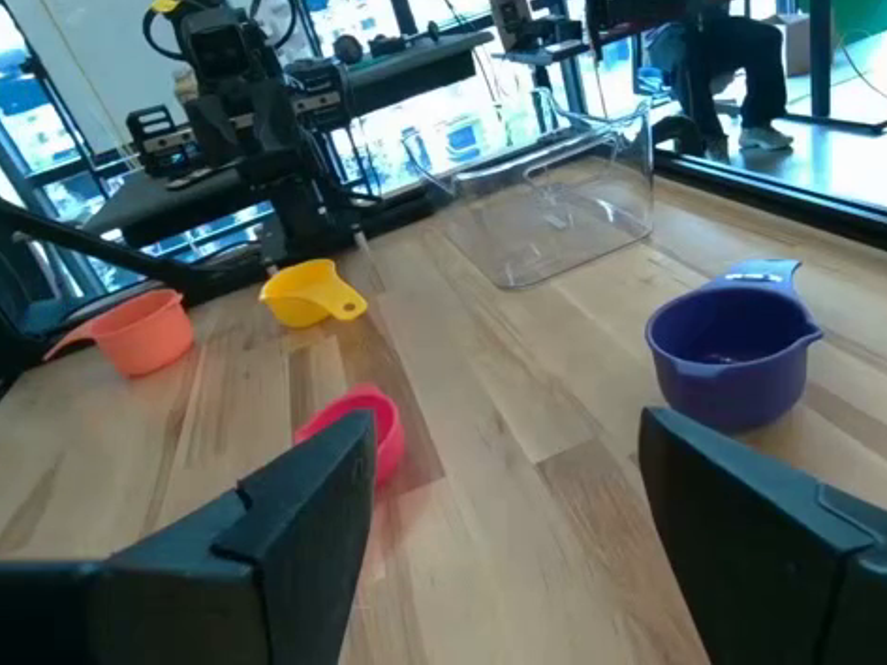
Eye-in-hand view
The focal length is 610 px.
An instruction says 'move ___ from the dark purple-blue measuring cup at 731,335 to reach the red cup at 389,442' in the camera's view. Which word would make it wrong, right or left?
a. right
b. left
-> a
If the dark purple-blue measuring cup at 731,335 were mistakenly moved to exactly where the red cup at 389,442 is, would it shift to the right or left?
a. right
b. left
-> b
